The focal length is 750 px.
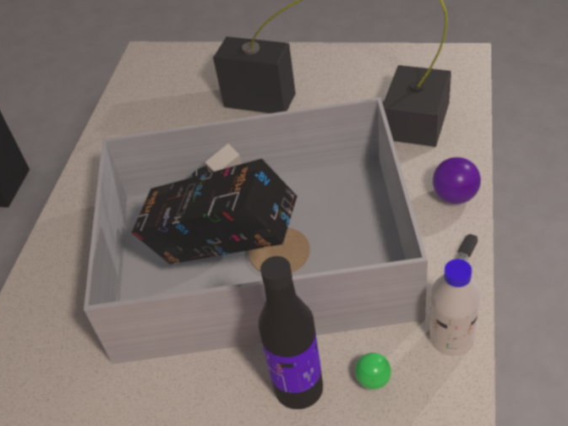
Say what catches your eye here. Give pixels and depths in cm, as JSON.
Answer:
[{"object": "block", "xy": [223, 159], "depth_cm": 103.4}, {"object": "USB stick", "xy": [467, 247], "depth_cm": 100.8}, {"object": "bottle", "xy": [289, 338], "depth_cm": 78.1}, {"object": "ball", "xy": [373, 370], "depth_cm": 86.4}]

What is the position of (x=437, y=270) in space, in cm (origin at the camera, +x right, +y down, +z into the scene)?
(20.3, 7.7, 99.9)

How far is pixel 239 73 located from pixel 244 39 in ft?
0.20

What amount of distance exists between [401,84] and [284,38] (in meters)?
1.57

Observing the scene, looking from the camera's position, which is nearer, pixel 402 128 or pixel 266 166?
pixel 266 166

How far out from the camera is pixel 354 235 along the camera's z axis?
105.3 centimetres

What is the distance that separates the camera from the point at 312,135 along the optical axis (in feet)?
3.61

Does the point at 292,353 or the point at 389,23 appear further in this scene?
the point at 389,23

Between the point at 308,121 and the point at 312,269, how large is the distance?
0.708 ft

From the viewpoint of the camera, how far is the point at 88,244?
1.10 meters

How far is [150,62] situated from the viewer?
139.7 centimetres

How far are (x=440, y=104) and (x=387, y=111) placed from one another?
7.9 centimetres

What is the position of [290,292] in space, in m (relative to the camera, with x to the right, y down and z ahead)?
(0.006, 0.079, 0.751)

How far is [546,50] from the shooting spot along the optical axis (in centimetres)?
245.7

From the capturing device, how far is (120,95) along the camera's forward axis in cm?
133.8

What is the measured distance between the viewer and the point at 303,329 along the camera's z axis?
2.573ft

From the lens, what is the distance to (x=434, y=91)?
44.99 inches

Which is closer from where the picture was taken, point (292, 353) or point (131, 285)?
point (292, 353)
